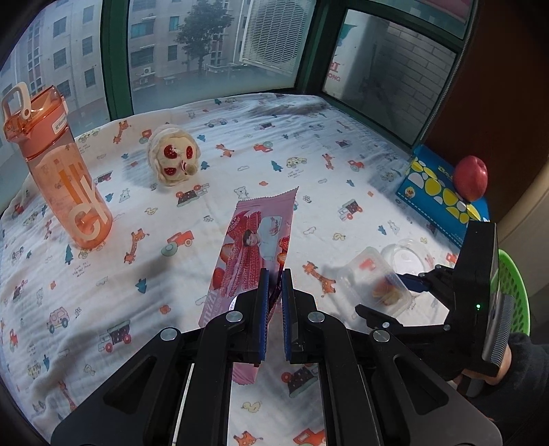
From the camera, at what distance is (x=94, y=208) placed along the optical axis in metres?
0.190

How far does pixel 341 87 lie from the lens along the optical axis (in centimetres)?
80.4

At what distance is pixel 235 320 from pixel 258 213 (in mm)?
94

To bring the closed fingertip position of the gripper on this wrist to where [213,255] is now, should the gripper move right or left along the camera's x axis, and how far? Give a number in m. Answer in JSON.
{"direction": "left", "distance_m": 0.075}

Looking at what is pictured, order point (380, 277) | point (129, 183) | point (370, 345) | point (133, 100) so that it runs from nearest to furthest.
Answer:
1. point (370, 345)
2. point (380, 277)
3. point (129, 183)
4. point (133, 100)

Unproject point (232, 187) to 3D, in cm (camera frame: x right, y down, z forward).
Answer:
(-6.7, -5.2, 31.9)

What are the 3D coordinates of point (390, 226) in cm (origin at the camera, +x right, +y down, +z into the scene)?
(19.7, 0.8, 32.8)

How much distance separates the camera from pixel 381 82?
864 millimetres

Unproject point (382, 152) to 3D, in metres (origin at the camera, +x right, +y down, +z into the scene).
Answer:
(0.283, -0.186, 0.494)

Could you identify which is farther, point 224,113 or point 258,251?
point 224,113

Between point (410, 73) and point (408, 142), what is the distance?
0.624m

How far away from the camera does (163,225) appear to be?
0.255 m

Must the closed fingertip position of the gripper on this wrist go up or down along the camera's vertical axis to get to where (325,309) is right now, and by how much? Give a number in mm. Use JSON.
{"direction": "down", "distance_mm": 67}

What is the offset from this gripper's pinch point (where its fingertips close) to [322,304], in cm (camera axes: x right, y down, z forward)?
(5.4, 6.2, 10.0)

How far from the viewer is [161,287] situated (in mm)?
207

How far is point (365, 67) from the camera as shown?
0.738 m

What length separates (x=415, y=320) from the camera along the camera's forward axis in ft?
0.739

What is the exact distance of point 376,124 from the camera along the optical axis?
23.52 inches

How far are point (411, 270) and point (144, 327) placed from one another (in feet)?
1.215

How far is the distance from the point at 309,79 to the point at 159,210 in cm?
66.5

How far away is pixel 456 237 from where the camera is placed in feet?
1.040

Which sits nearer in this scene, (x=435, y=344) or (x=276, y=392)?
(x=435, y=344)

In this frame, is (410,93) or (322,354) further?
(410,93)

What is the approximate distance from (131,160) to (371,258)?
0.449m

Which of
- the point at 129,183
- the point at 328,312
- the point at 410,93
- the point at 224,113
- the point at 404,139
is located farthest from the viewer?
the point at 410,93

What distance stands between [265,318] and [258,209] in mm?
95

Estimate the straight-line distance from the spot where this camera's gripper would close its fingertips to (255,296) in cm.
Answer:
3.6
